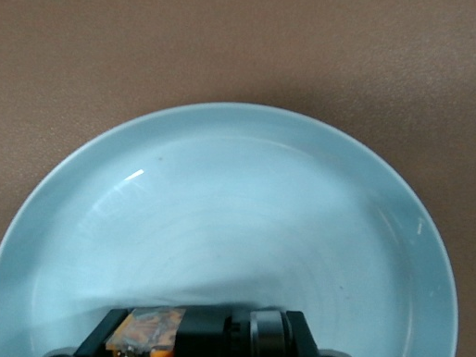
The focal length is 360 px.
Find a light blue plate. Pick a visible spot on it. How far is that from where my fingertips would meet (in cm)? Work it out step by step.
Where the fingertips would meet: at (205, 337), depth ≈ 16.4 cm
Light blue plate: at (255, 206), depth ≈ 14.7 cm
Ahead = object depth − fingertip depth = 14.7 − 16.4 = -1.7 cm
Right of the fingertips ≈ 2.1 cm
Down from the fingertips ≈ -6.0 cm
Total distance = √(ahead² + right² + down²) = √((-1.7)² + 2.1² + (-6.0)²) = 6.6 cm
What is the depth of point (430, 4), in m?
0.144
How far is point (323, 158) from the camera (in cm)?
13.9
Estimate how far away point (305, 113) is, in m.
0.149
